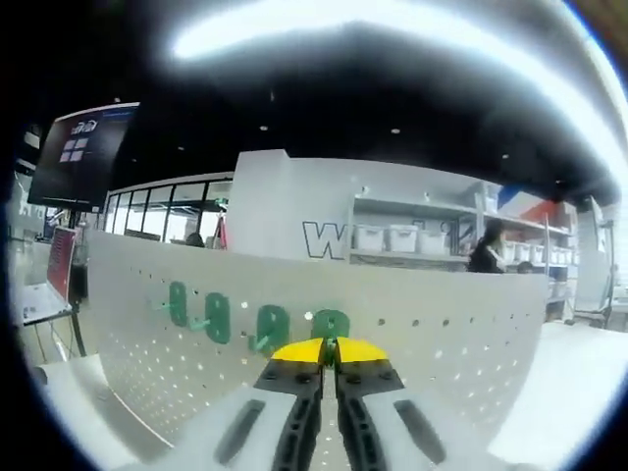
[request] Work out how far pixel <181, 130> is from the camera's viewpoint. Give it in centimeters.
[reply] 211.9cm
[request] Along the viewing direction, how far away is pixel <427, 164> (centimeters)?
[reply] 263.0cm
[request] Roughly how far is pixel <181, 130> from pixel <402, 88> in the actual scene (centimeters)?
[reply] 289.7cm
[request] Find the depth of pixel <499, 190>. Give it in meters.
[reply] 2.491m
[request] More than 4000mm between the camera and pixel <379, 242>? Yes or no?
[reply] No
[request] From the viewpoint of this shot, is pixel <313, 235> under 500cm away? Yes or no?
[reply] Yes
